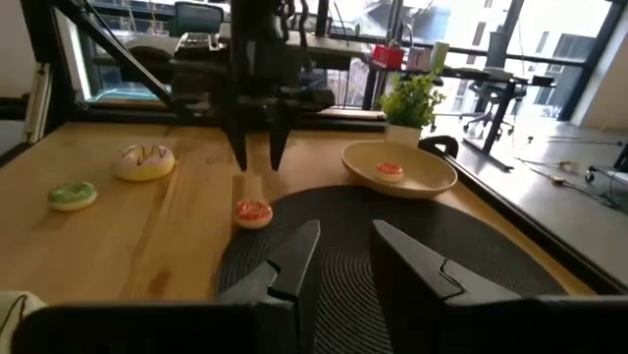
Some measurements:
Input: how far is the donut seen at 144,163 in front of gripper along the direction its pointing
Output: 337 mm
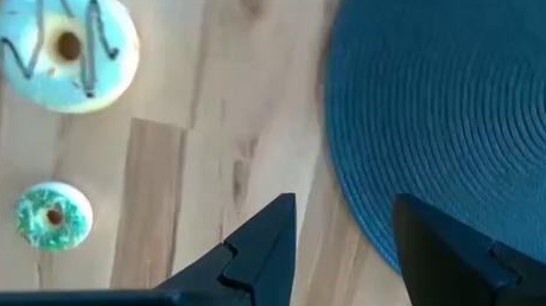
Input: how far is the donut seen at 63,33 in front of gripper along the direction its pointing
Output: 148 mm
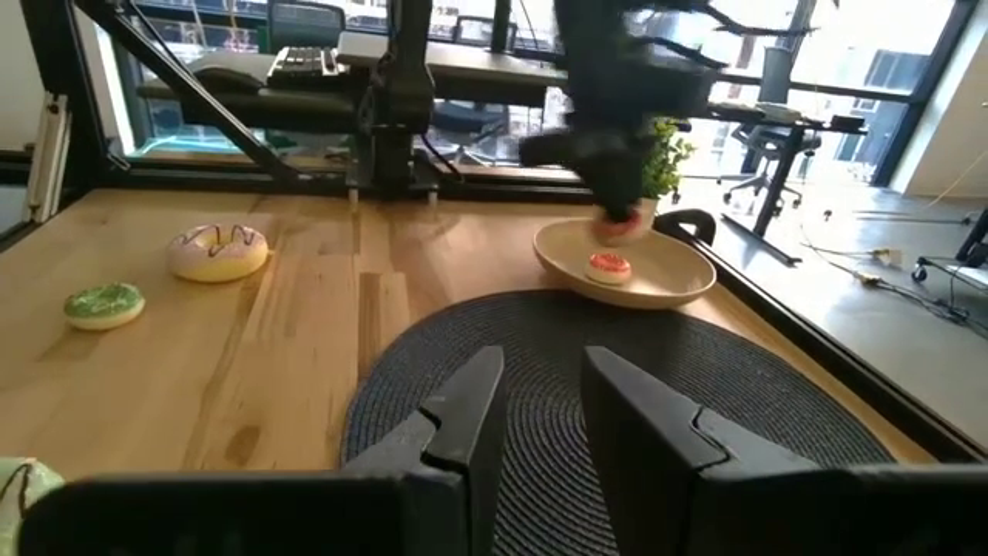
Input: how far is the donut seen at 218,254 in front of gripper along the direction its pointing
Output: 333 mm
